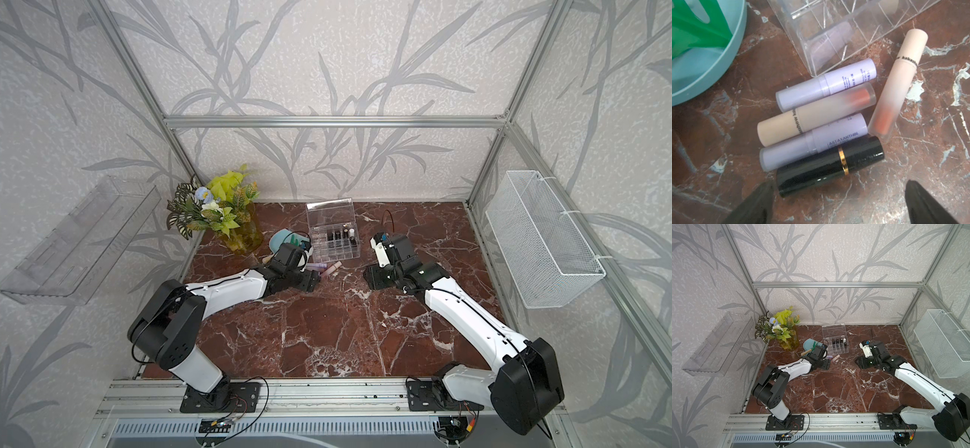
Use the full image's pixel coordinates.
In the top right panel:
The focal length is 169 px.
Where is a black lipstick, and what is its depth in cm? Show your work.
Position in the image: (830, 166)
Edge pixels: (777, 184), (881, 146)
Size in the image = sqrt((881 - 777)^2 + (184 - 146)^2) = 111 px
Physical size ≈ 7.9 cm
Depth = focal length * physical size / size in the image = 169 * 7.9 / 111 = 12.0 cm
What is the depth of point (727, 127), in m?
0.137
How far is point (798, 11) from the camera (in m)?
0.154
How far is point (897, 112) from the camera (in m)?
0.135
